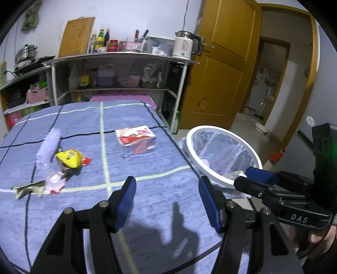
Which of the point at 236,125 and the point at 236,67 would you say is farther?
the point at 236,125

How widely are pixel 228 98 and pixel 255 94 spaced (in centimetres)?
198.4

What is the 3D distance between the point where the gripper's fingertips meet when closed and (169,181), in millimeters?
93

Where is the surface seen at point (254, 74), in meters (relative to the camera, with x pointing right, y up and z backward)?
(1.928, 1.536, -2.061)

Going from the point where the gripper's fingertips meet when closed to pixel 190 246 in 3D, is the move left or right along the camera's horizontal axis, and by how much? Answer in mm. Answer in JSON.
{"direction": "right", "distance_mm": 33}

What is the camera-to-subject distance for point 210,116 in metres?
1.393

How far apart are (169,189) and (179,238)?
0.270 ft

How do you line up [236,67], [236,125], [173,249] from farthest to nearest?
1. [236,125]
2. [236,67]
3. [173,249]

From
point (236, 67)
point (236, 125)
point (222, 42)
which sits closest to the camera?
point (222, 42)

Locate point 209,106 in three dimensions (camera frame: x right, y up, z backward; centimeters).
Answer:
(45.7, 41.0, -130.2)

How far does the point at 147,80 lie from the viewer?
109.0cm

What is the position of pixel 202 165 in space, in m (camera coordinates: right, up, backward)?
(0.074, -0.043, -0.264)

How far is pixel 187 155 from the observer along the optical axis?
29.8 cm

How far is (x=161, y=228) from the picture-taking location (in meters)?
0.150

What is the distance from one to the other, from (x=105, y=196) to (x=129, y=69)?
1287 mm

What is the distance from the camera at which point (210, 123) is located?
1456 millimetres

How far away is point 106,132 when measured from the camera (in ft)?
0.965

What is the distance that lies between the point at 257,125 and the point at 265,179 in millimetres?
2407

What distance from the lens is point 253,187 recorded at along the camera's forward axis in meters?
0.117

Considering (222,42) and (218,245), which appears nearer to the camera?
(218,245)

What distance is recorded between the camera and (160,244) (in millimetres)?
130

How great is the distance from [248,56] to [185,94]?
3.001 feet

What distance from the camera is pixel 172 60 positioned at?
0.854 meters

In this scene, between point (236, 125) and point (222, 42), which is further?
point (236, 125)

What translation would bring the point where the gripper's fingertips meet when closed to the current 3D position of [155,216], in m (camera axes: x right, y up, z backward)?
(-0.017, -0.067, -0.032)

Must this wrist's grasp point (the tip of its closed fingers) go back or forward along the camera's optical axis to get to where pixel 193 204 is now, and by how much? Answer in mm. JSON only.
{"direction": "forward", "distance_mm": 56}

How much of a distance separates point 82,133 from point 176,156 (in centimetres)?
23.5
